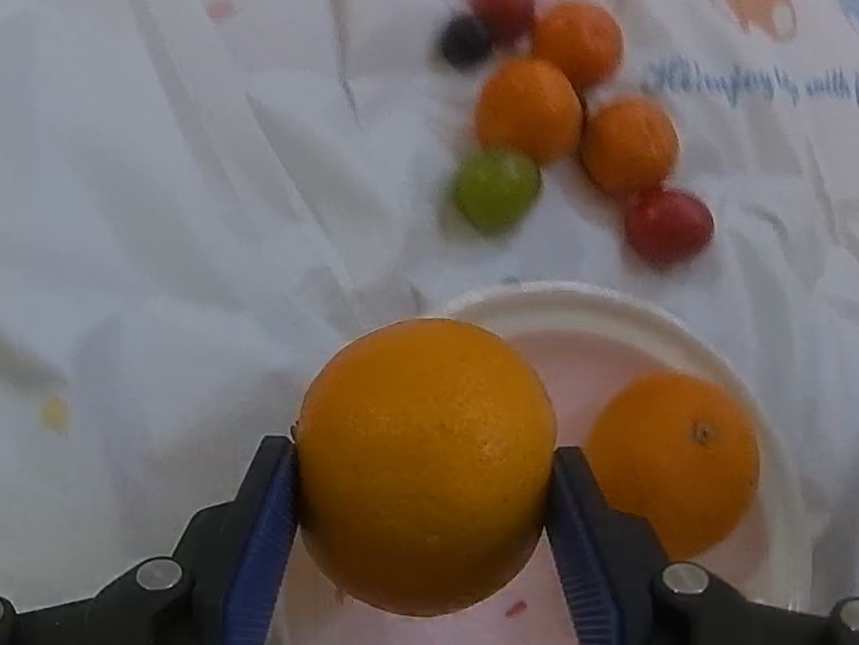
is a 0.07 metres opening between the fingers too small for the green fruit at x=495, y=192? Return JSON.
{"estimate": false}
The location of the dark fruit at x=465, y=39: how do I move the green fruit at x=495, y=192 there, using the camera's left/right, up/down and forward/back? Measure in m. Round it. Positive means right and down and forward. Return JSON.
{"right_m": -0.01, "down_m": -0.07, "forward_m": 0.03}
